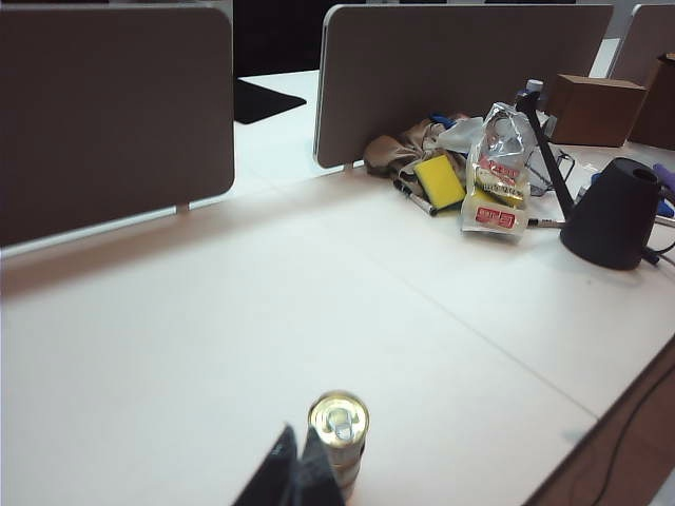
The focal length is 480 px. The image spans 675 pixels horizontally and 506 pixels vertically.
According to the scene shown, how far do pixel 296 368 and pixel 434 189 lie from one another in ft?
1.721

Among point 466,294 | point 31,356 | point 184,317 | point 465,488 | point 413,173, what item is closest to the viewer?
point 465,488

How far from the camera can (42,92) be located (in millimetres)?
606

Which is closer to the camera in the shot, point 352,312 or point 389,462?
point 389,462

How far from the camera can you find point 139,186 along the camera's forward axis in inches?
30.32

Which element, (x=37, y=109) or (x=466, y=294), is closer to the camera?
(x=37, y=109)

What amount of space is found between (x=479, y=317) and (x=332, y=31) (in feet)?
1.794

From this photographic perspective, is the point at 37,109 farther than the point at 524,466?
Yes

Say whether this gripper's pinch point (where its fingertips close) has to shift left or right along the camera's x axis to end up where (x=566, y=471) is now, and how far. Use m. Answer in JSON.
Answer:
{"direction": "right", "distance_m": 0.255}

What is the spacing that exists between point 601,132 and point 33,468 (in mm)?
1528

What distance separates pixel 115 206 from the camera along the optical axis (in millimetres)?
763

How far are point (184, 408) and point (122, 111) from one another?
0.427 m

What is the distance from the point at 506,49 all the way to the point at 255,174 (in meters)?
0.680

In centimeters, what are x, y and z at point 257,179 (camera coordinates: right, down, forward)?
(-18.7, -15.8, 101.0)

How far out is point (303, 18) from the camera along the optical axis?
2156 millimetres

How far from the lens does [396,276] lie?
785 millimetres

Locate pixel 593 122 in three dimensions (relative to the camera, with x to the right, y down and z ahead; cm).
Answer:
(71.4, -38.1, 139.2)

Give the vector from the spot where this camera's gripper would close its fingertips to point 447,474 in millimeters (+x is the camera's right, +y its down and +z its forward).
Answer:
(115, 194, 410)

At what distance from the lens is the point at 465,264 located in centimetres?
84.2

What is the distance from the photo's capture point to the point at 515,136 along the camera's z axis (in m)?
0.946

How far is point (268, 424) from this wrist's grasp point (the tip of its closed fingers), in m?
0.467

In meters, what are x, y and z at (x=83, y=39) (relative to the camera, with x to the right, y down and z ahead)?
(-0.329, -0.270, 0.602)

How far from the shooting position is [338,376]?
59.7 cm

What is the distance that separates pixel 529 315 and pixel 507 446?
25.6 cm

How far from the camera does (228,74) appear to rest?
0.760 metres

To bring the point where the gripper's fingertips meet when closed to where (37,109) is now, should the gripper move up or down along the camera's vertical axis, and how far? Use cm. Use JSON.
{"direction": "up", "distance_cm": 22.3}

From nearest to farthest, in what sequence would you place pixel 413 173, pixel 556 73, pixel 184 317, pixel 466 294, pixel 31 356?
1. pixel 31 356
2. pixel 184 317
3. pixel 466 294
4. pixel 413 173
5. pixel 556 73
